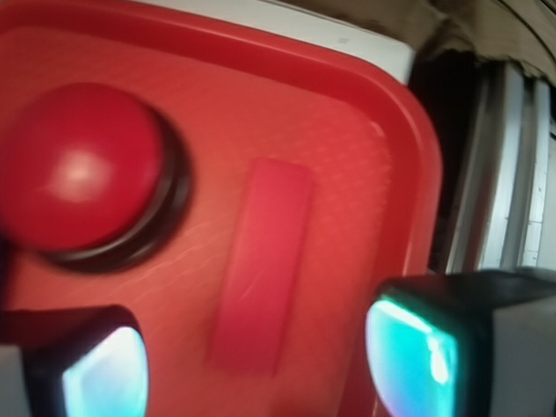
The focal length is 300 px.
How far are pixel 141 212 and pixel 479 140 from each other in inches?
6.66

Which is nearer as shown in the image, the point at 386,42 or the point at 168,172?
the point at 168,172

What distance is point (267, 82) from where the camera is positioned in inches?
6.50

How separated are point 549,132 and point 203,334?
0.198m

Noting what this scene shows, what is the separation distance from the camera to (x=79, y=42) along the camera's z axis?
0.534 feet

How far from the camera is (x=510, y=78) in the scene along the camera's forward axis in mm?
153

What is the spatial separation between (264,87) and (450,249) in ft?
0.413

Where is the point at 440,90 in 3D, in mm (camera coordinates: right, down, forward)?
(99, -72, 184)

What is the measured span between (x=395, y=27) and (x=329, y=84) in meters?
0.066

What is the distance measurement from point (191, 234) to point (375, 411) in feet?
0.367

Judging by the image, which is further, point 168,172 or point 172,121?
point 172,121

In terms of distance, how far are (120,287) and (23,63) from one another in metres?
0.147

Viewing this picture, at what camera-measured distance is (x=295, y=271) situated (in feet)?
0.433

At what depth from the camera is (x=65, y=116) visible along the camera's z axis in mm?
114

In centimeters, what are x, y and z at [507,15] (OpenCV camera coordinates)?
(13.5, -11.3, 16.5)

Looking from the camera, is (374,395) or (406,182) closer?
(374,395)

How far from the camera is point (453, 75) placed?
18.2 centimetres

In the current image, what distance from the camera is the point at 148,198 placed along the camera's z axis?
4.68 inches

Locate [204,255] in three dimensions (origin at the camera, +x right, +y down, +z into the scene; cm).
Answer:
(-3.5, 2.2, 14.0)

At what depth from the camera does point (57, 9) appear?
0.157 meters

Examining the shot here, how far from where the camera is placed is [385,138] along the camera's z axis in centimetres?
16.3
